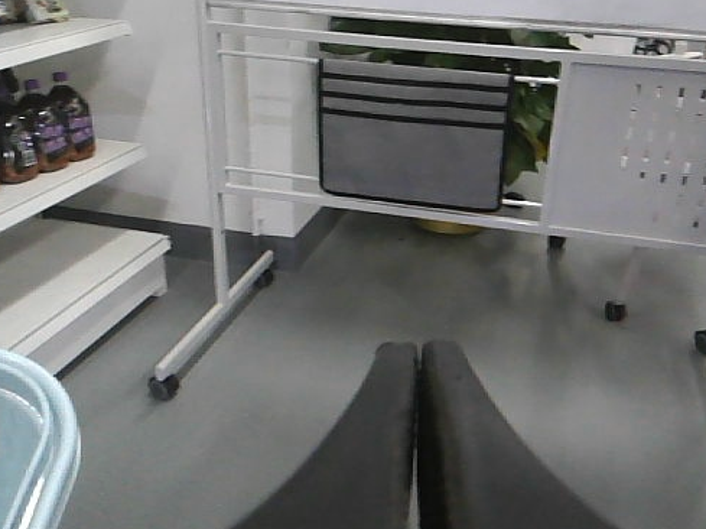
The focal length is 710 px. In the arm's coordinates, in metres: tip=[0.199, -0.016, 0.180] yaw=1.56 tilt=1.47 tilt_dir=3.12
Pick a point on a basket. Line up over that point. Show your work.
Basket: at (19, 429)
Where the gripper would land: (419, 394)
Error right in the image ≈ -0.181 m
Error up in the image ≈ 0.177 m (measured parallel to the ground, though from here the point appears below the landing spot)
Image right, in the arm's axes = (cos(yaw), sin(yaw)) = (cos(1.56), sin(1.56)) = (0.011, 1.000)
Image up, in the arm's axes = (-sin(yaw), cos(yaw)) = (-1.000, 0.011)
Move = error right × image right + error up × image up = -0.181 × (0.011, 1.000) + 0.177 × (-1.000, 0.011) = (-0.179, -0.179) m
Goal = tip + move = (0.199, -0.016) + (-0.179, -0.179) = (0.020, -0.195) m
Distance to move = √((-0.179)² + (-0.179)²) = 0.253 m
Already lined up (within 0.02 m)? 0.253 ≥ 0.02, so no
